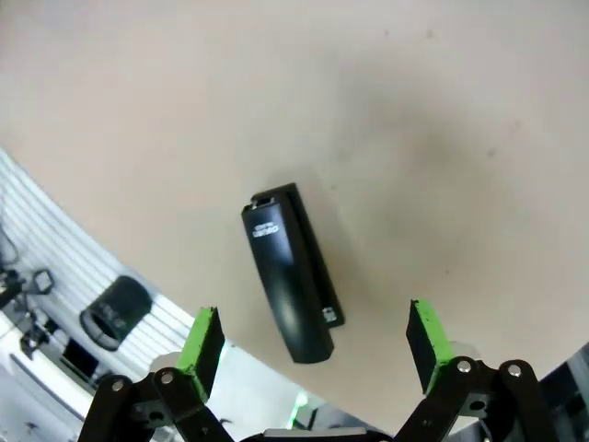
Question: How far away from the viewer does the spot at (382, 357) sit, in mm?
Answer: About 272 mm.

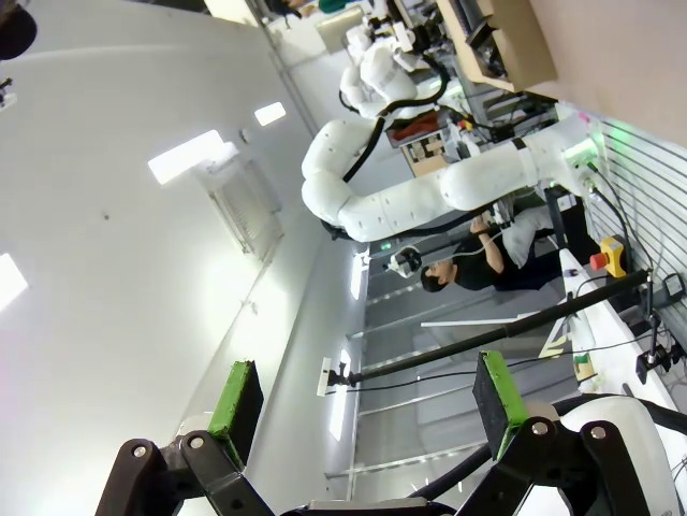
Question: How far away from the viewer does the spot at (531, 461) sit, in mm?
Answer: About 77 mm.

